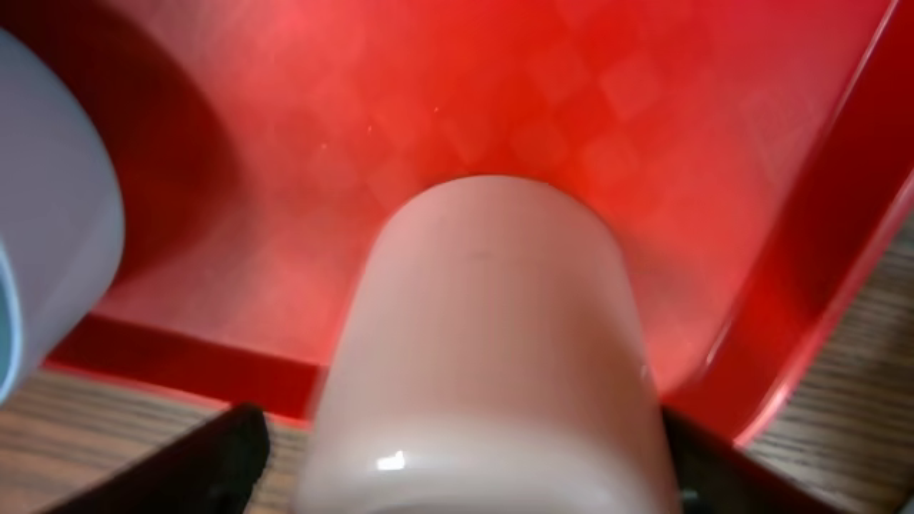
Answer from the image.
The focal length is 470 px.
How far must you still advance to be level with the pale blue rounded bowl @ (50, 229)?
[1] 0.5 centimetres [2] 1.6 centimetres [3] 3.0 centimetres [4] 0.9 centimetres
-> [3]
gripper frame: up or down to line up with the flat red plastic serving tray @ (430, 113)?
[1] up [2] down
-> [1]
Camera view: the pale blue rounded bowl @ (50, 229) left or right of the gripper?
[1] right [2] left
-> [2]
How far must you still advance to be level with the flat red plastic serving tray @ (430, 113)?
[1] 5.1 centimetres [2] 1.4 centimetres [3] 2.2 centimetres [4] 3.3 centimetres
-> [1]
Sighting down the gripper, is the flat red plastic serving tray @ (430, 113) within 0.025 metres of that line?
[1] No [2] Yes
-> [1]
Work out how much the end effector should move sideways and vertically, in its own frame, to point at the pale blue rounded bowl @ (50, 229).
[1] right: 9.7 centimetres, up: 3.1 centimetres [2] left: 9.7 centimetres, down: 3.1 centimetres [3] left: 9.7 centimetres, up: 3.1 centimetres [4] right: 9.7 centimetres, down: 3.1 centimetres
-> [3]
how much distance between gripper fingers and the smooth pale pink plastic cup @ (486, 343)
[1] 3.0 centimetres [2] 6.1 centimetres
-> [1]
